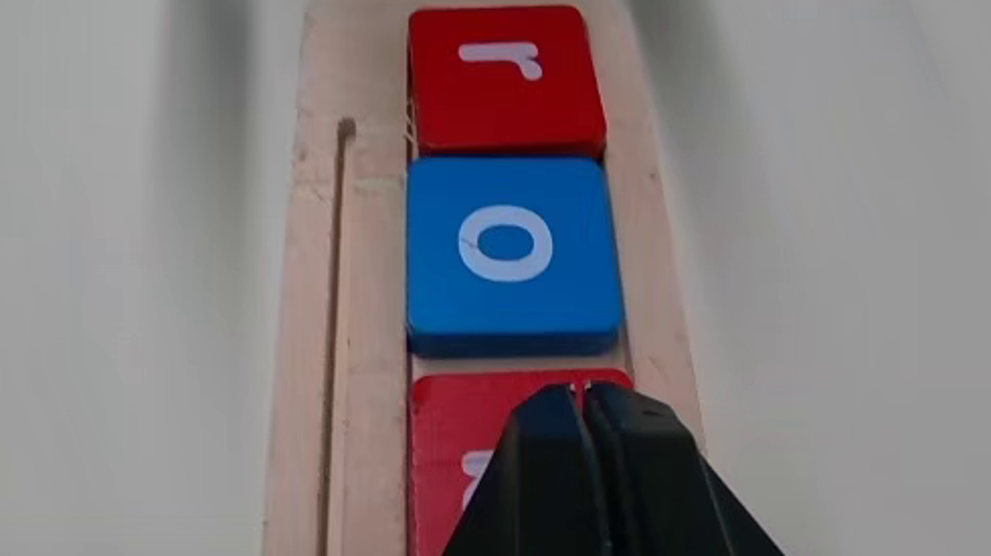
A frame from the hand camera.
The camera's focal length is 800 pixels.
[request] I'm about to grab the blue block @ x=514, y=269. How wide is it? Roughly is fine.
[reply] 3 cm or so.
